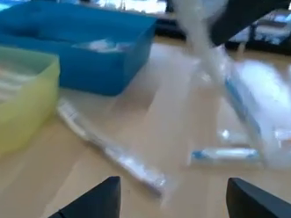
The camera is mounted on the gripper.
the single toothbrush @ x=113, y=155 depth along approach from the gripper tips = 18.9cm
sideways offset of the single toothbrush @ x=113, y=155 from fingertips = left by 4.7cm
